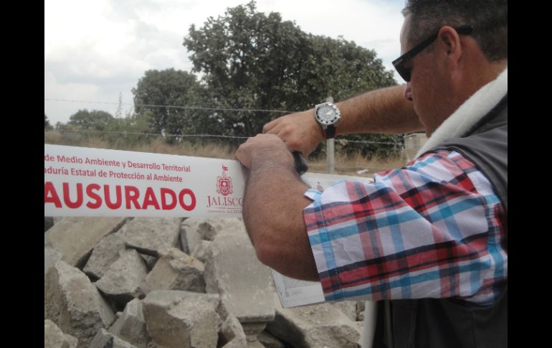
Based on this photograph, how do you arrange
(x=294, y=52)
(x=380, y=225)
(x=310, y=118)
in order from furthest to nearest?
(x=294, y=52) → (x=310, y=118) → (x=380, y=225)

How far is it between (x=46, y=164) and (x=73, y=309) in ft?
7.09

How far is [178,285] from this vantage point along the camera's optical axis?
12.3ft

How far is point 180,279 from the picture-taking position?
147 inches

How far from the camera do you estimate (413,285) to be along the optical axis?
1104 millimetres

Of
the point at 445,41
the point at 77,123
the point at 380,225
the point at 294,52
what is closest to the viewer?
the point at 380,225

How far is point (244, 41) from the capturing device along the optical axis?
10797mm

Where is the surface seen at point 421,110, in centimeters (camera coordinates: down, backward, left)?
(-21, -152, -49)

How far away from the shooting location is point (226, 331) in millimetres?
3094

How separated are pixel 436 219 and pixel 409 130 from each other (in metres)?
1.30

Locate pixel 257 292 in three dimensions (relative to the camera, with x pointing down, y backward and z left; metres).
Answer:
(0.93, -3.52, 0.14)

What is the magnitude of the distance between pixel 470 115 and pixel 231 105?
9.55 metres

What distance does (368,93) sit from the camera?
2.19 m

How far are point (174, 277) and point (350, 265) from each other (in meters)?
2.91

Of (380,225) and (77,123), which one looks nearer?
(380,225)

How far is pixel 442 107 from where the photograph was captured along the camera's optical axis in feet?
4.78

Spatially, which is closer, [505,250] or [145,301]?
[505,250]

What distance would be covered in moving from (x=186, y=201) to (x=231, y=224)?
2673 mm

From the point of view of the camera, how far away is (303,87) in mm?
10906

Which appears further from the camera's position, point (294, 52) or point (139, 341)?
point (294, 52)

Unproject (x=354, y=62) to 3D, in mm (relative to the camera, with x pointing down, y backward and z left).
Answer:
(-3851, -15383, -2703)

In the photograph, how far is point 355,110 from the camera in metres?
2.16

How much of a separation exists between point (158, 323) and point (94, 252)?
1.41m
